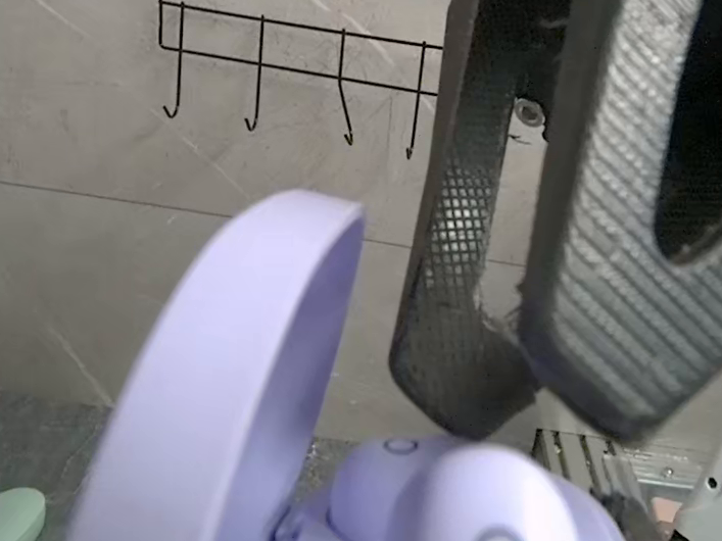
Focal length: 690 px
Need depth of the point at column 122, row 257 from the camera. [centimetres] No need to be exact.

approx. 75 cm

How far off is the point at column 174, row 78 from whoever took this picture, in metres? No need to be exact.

approx. 0.67 m

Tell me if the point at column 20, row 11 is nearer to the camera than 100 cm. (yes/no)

yes

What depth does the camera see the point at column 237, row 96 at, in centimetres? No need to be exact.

approx. 67 cm

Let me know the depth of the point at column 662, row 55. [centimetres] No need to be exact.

approx. 7 cm

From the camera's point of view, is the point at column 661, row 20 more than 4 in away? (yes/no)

no

